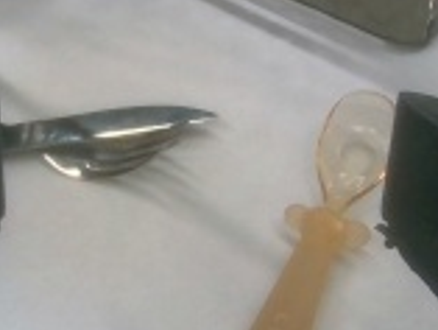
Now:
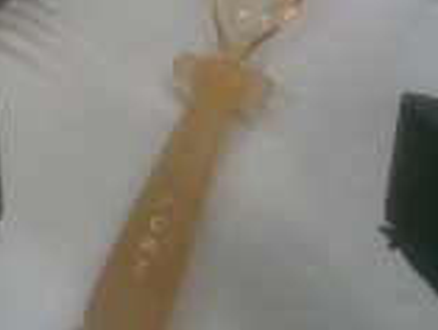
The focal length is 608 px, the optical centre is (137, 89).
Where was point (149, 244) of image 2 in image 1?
out of view
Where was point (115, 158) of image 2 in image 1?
[236, 287]
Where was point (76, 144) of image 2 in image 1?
[203, 273]
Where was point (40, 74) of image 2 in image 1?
[174, 217]
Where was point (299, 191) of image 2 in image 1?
[397, 325]
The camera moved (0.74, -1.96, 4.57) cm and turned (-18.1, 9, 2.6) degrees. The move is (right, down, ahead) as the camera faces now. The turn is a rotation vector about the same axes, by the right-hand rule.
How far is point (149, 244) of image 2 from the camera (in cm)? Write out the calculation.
Match in image 1: out of view, so can't triangulate
Estimated depth ≈ 13.7 cm
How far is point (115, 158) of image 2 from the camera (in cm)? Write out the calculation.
Match in image 1: (236, 287)
Lens distortion: small
Without the rotation = (236, 287) rotated by (18.1, -9, -2.6) degrees = (141, 85)
Shift in y = 85 - 158 = -73 px
Pixels from centre = 85 - 89 = -4 px
Depth = (focal length · move down - pixels from centre · move ahead) / shift = (608 · (-1.96) - (-4) · 4.57) / (-73) = (-1191.68 - (-18.28)) / (-73) = -1173.4 / (-73) = 16.1 cm
